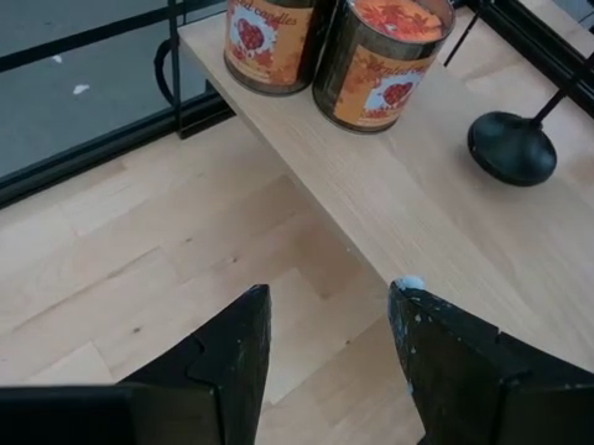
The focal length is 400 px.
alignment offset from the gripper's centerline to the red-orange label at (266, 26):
26 mm to the left, 90 mm up
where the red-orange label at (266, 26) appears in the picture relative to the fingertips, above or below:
above
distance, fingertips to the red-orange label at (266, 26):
216 mm
